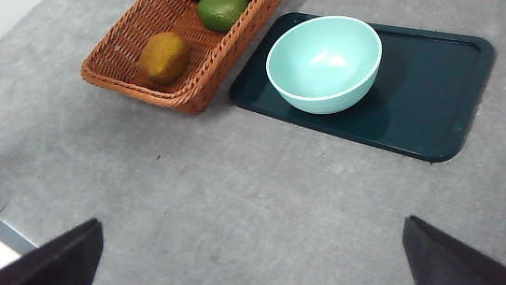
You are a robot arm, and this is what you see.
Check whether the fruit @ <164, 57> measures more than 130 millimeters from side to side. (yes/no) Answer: No
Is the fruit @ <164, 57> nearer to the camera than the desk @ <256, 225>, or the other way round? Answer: The desk
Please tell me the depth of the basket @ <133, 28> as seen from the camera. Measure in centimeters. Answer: ~59 centimeters
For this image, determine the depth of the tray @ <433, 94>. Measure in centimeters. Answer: ~44 centimeters
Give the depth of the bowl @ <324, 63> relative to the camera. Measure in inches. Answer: ~19 inches
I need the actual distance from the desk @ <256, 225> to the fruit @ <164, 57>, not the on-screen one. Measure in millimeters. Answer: ~248 millimeters
